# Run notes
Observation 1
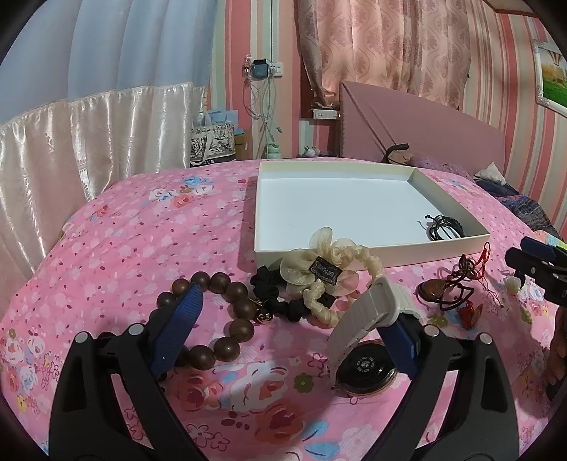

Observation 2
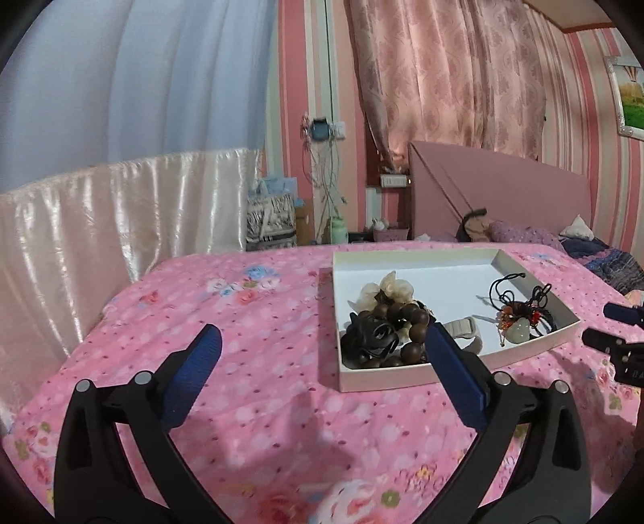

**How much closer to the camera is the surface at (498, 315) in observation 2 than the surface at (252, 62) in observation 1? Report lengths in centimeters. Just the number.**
72

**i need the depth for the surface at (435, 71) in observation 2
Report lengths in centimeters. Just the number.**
99

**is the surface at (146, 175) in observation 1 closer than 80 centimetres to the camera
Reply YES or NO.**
YES.

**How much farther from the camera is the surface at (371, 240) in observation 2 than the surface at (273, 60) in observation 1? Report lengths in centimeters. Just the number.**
36

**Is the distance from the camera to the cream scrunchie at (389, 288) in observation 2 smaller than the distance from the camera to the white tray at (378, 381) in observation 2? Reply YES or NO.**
NO.

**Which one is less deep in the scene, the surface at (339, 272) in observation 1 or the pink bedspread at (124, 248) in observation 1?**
surface at (339, 272) in observation 1

